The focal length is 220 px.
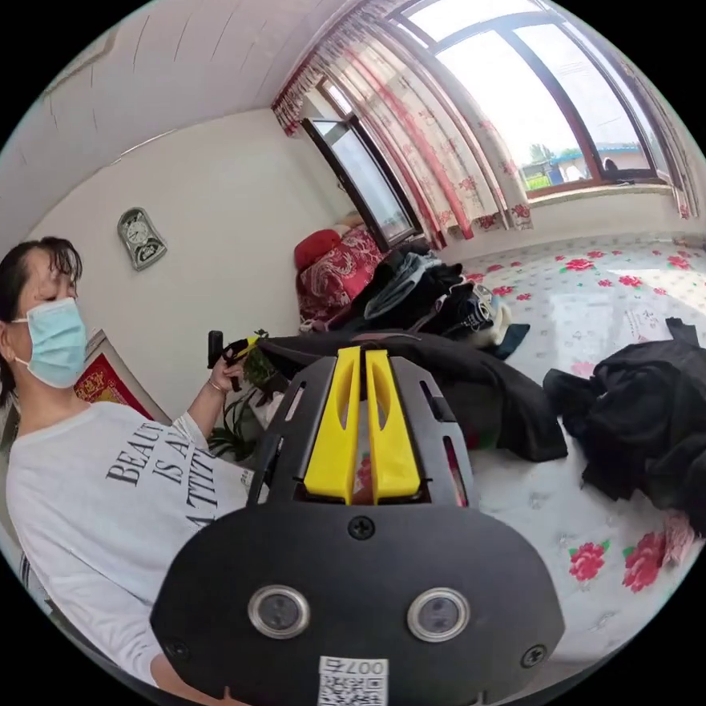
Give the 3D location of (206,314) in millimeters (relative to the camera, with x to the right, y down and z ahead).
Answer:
(-1203, -316, 1601)

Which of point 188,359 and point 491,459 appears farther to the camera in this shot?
point 188,359

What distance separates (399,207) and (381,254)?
0.652m

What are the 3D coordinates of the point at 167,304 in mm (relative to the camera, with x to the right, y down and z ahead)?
(-1479, -384, 1413)

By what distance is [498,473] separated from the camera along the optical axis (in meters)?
0.434

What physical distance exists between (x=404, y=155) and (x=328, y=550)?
7.415 feet

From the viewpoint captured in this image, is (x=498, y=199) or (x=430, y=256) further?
(x=498, y=199)

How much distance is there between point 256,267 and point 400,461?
209.9cm

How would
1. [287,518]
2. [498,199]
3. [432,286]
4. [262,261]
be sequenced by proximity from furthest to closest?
1. [262,261]
2. [498,199]
3. [432,286]
4. [287,518]

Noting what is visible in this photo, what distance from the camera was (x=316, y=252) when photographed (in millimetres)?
1802

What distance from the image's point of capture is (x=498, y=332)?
746 mm

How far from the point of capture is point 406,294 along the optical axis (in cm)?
77.5

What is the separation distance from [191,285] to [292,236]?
1.036m

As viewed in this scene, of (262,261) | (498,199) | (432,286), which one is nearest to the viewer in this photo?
(432,286)

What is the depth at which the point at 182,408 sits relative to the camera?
1501 mm

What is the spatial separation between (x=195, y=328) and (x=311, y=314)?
3.354ft

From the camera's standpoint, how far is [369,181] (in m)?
1.834

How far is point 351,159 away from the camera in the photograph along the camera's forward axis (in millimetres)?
1712

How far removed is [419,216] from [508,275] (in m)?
0.966

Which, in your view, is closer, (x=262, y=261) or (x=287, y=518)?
(x=287, y=518)

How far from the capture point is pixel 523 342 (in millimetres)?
744

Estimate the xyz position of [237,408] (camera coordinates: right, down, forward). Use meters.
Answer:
(-0.938, 0.447, 1.654)

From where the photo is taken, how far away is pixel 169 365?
144.4 centimetres
